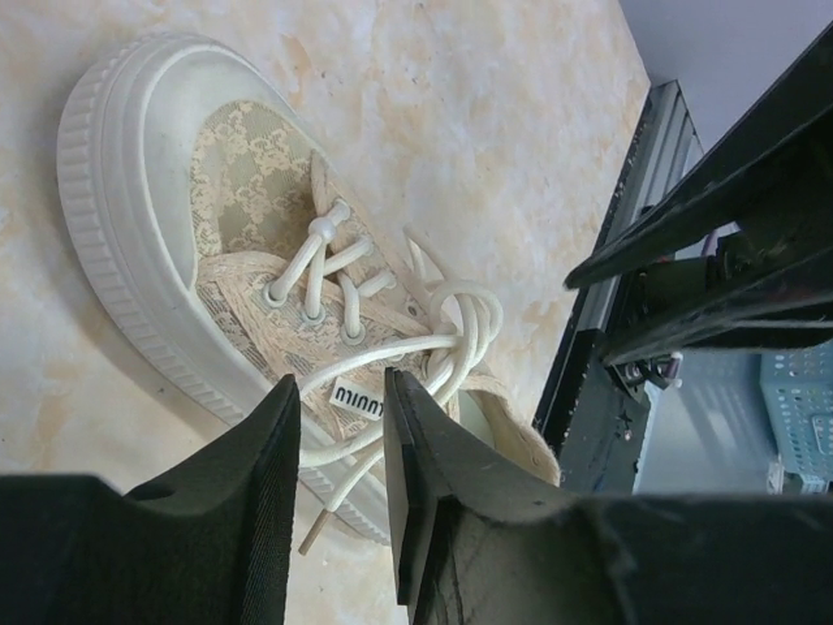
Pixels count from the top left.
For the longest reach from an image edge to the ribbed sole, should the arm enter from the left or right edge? right
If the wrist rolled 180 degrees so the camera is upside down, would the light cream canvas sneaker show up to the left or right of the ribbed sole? left
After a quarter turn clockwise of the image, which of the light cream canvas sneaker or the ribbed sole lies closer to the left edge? the light cream canvas sneaker
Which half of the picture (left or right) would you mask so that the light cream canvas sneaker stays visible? right
